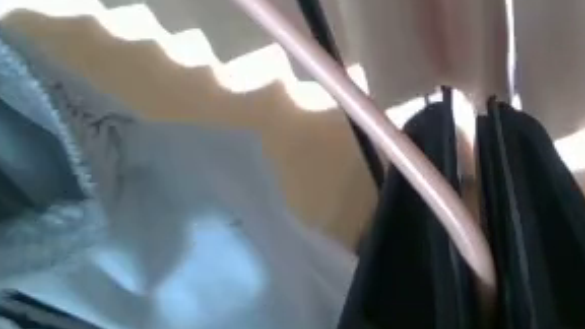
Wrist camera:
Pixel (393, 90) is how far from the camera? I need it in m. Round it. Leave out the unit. 1.09
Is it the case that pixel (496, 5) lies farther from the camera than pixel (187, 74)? no
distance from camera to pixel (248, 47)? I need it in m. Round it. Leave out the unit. 1.18
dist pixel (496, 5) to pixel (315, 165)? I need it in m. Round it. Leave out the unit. 0.57
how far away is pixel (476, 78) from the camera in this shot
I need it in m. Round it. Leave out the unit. 0.94
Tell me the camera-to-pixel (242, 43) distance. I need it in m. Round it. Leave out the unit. 1.16
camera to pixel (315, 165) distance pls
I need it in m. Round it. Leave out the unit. 1.26
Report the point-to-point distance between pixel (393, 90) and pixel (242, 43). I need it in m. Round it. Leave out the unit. 0.28
